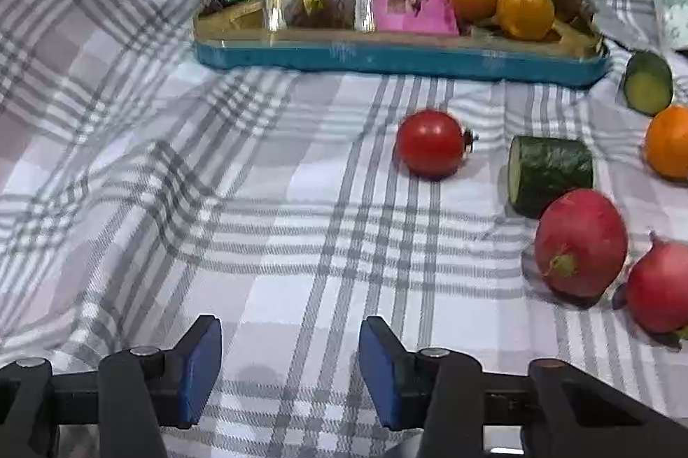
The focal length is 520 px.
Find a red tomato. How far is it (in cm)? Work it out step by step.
Location: (431, 142)
Edges: (400, 127), (462, 161)
Span in pixels = sqrt((462 - 400)^2 + (161 - 127)^2) = 71 px
Actual span ≈ 3.5 cm
Depth = focal length * actual span / span in pixels = 520 * 3.5 / 71 = 25.6 cm
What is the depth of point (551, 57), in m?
0.30
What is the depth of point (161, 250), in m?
0.21
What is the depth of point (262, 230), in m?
0.23
